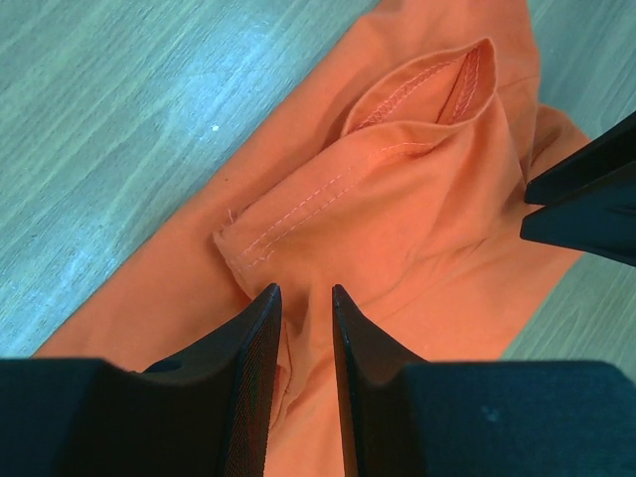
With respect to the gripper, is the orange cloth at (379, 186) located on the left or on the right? Right.
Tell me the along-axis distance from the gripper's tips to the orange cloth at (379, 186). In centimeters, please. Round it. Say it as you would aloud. Four centimetres.
